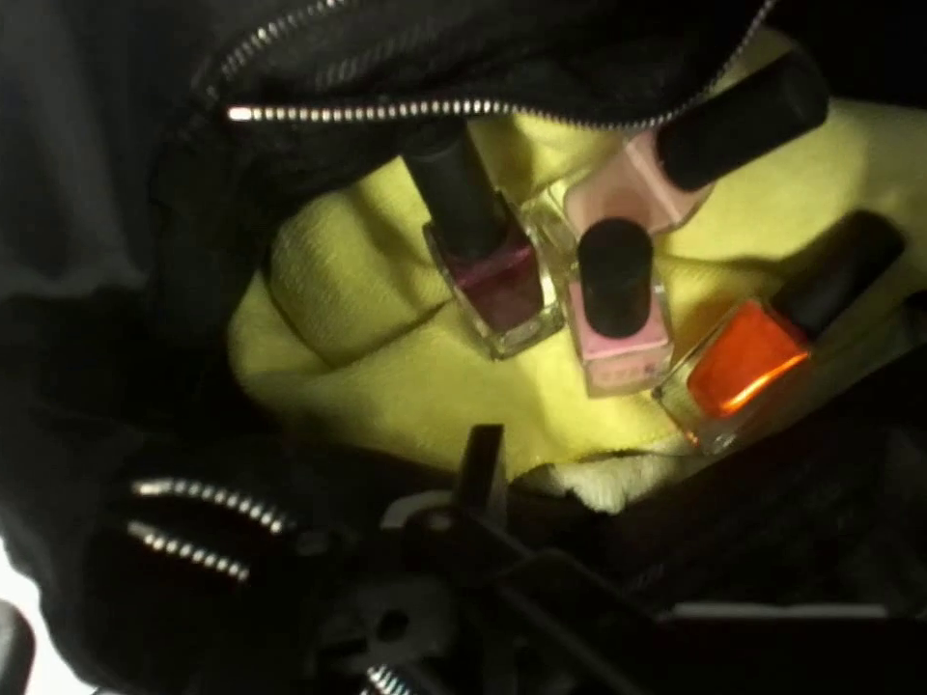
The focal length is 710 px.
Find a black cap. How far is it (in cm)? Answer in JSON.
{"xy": [750, 119], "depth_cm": 16.3}
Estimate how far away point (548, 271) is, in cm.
21.0
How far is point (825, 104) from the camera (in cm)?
15.9
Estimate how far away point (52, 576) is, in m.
0.115
